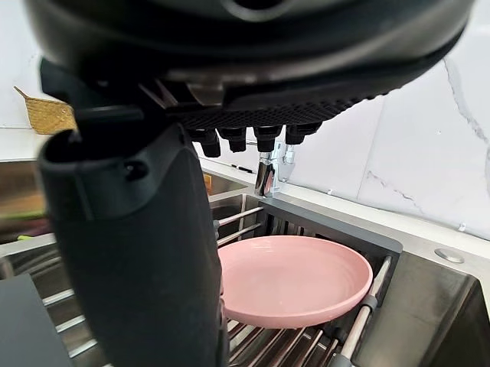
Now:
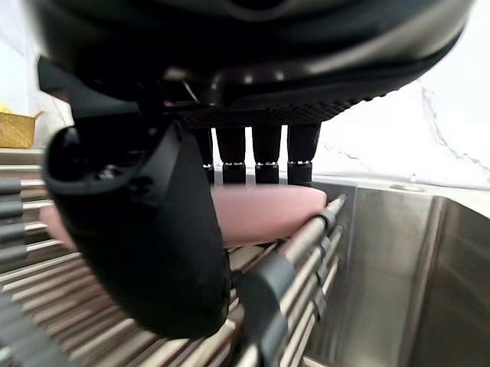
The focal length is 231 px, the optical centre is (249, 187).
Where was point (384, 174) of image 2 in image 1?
[435, 220]
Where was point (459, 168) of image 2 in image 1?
out of view
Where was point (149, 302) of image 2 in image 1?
on the gripper
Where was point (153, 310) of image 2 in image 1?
on the gripper
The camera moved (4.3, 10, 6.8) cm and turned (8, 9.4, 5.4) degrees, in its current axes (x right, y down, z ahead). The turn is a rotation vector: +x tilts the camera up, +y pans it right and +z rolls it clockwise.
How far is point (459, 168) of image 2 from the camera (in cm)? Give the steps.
In image 1: out of view, so can't triangulate
Depth ≈ 30.2 cm
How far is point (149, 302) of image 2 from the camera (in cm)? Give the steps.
In image 1: it moves with the camera, so can't triangulate
Depth ≈ 5.8 cm
